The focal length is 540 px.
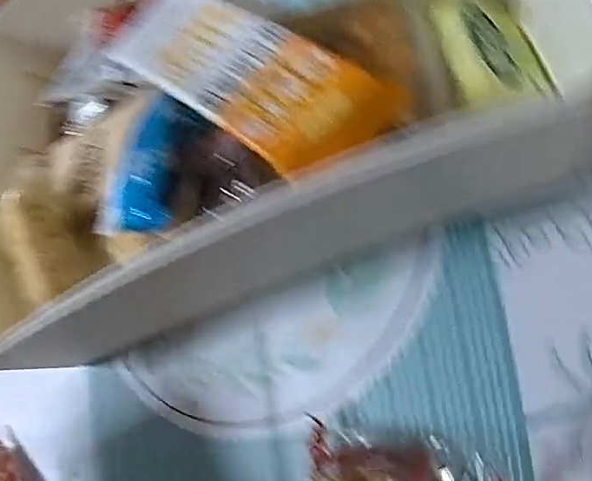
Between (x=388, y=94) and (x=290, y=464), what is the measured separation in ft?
0.525

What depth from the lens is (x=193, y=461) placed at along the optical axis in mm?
244

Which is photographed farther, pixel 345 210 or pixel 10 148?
pixel 10 148

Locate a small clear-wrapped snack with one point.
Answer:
[421,477]

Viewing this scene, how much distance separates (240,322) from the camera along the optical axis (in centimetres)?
25.2

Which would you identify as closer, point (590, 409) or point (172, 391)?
point (590, 409)

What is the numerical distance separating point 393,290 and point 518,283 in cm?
5.3

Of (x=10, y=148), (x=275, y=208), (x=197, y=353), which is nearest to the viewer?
(x=275, y=208)

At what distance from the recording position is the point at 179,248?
171 millimetres

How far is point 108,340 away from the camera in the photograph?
258 mm

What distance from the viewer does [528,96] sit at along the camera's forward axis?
192 millimetres

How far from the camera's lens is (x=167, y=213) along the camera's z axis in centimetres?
21.1

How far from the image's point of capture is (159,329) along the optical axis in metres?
0.266

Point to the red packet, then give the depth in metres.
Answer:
(3,477), 0.283 metres

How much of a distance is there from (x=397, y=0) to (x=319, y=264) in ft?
0.396

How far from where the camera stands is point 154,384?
0.267 metres

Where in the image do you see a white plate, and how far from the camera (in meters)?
(263, 360), 0.240 meters

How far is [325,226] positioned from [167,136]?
0.256 ft

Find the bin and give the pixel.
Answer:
(282, 247)

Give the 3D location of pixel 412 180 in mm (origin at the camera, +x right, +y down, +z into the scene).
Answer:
(36, -20, 165)

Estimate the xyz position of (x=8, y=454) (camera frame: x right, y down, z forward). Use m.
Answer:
(-0.192, 0.126, 0.290)
